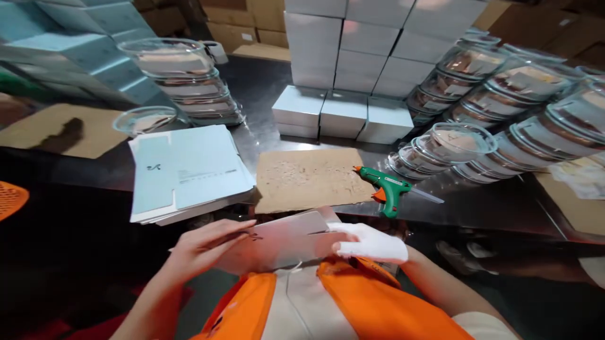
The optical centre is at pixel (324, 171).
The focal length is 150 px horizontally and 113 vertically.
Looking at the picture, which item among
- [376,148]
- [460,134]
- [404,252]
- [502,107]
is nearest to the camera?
[404,252]

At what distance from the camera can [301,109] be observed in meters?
0.44

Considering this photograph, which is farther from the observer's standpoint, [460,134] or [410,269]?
[460,134]

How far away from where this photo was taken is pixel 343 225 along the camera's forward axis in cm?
26.6

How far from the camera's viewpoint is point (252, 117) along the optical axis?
1.998 feet

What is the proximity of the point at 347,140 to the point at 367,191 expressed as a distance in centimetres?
29.4

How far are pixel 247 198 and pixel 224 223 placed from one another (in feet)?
0.50

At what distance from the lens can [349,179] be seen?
18.02 inches

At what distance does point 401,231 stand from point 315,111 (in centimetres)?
58.4

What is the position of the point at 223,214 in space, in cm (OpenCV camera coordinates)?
(-69.8, 39.4, 103.3)

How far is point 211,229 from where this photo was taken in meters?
0.23

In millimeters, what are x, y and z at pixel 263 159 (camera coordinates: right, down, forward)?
(-196, -52, 478)

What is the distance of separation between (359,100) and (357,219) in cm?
66.4

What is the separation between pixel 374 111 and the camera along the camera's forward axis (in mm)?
459

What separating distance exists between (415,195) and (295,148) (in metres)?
0.42

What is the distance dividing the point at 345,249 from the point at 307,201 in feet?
0.68

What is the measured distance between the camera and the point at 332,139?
1.954 feet

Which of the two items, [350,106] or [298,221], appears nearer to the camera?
[298,221]

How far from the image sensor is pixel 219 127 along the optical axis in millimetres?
444

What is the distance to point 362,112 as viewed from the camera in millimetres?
454

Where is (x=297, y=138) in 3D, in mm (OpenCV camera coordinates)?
(-100, -161, 548)

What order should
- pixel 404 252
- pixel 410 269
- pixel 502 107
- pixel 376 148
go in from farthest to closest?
pixel 376 148
pixel 502 107
pixel 410 269
pixel 404 252

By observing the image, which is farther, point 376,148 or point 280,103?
point 376,148
